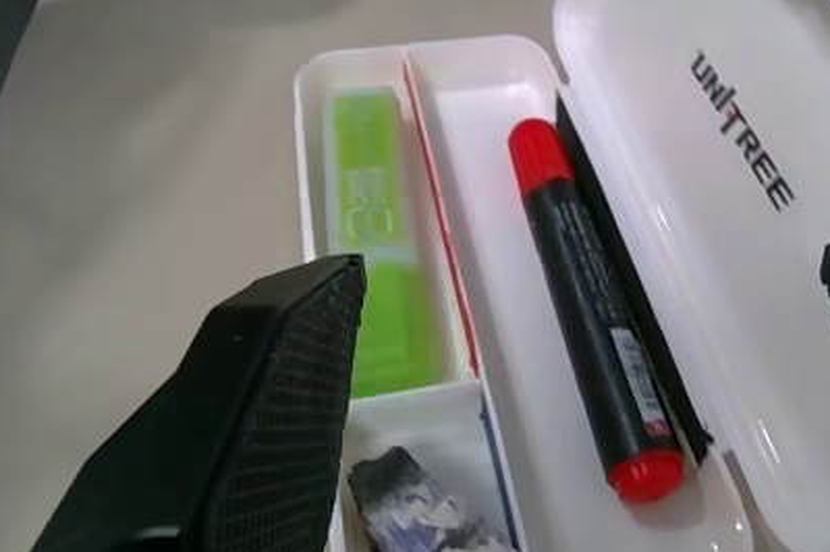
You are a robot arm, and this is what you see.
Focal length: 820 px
> I want to know how far the red marker is from the camera. Measure in millimeters. A rough figure will do. Reply in plain English.
Somewhere near 200 mm.
> Tell me how wide the red marker is. Measure in millimeters. A rough figure will do. Reply in plain English.
Something like 16 mm.
